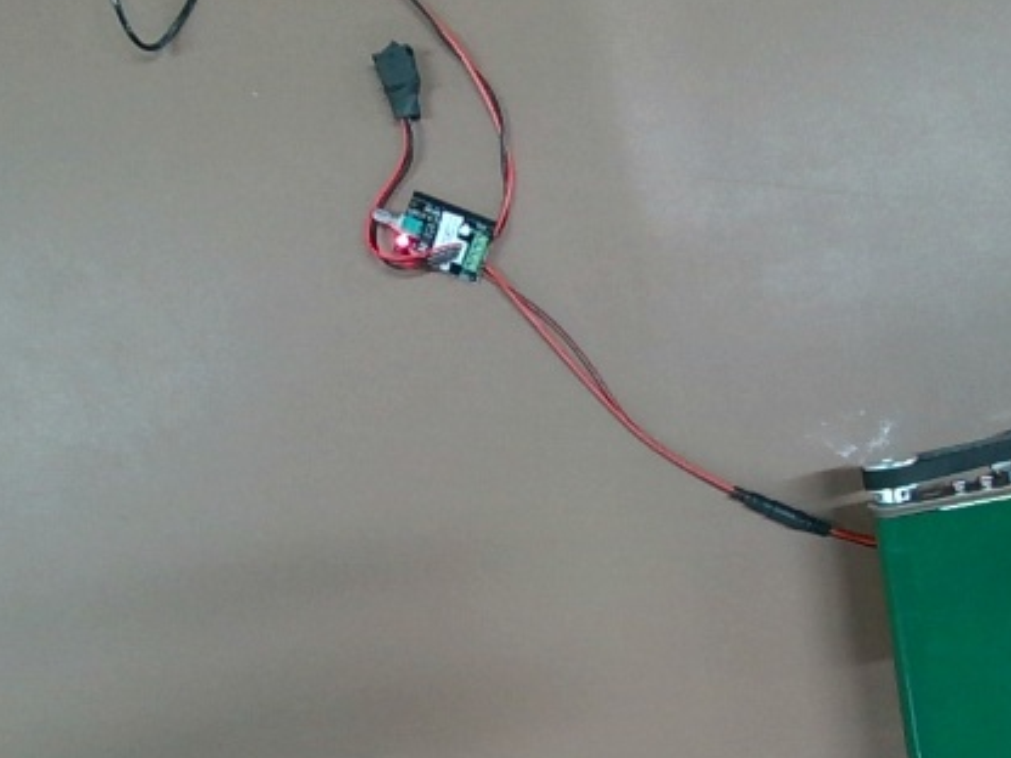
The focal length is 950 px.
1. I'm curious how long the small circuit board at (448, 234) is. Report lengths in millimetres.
52 mm
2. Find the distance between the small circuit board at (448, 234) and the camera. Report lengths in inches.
20.3 in
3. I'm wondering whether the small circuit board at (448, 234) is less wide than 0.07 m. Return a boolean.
true
